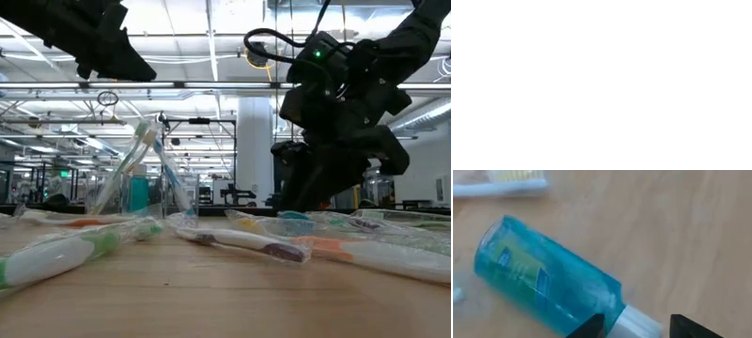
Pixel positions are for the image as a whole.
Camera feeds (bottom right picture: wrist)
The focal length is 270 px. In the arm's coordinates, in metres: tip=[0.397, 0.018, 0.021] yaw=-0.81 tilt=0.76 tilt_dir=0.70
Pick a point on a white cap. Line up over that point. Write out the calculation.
White cap: at (636, 336)
Where the gripper would land: (634, 327)
Error right in the picture ≈ 0.001 m
Error up in the picture ≈ -0.004 m
Picture right, in the arm's axes = (cos(yaw), sin(yaw)) = (cos(-0.81), sin(-0.81)) = (0.689, -0.724)
Picture up, in the arm's axes = (-sin(yaw), cos(yaw)) = (0.724, 0.689)
Move = error right × picture right + error up × picture up = 0.001 × (0.689, -0.724) + (-0.004) × (0.724, 0.689) = (-0.002, -0.003) m
Target = tip + move = (0.397, 0.018) + (-0.002, -0.003) = (0.395, 0.015) m
Length of the move = √((-0.002)² + (-0.003)²) = 0.004 m
Lined up before the move (within 0.02 m)? 0.004 < 0.02, so yes
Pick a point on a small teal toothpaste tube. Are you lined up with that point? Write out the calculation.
Small teal toothpaste tube: at (544, 286)
Where the gripper would land: (634, 327)
Error right in the picture ≈ -0.039 m
Error up in the picture ≈ 0.017 m
Picture right, in the arm's axes = (cos(yaw), sin(yaw)) = (cos(-0.81), sin(-0.81)) = (0.689, -0.724)
Picture up, in the arm's axes = (-sin(yaw), cos(yaw)) = (0.724, 0.689)
Move = error right × picture right + error up × picture up = -0.039 × (0.689, -0.724) + 0.017 × (0.724, 0.689) = (-0.015, 0.040) m
Target = tip + move = (0.397, 0.018) + (-0.015, 0.040) = (0.382, 0.058) m
Length of the move = √((-0.015)² + 0.040²) = 0.043 m
Lined up (within 0.02 m)? 0.043 ≥ 0.02, so no
